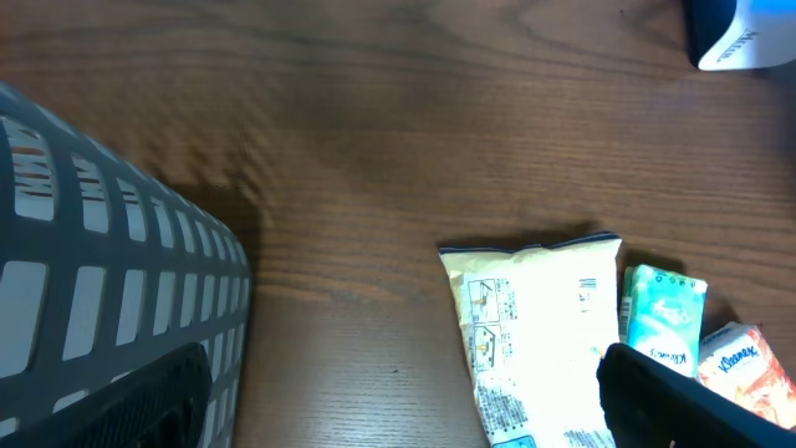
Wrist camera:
To drop the teal packet @ x=664, y=294 out of the shot soonest, which way should the camera pan, right or left? -> Left
Is less or more of the small orange-and-white snack packet @ x=741, y=372 found on the photo's right half than on its left half? -> More
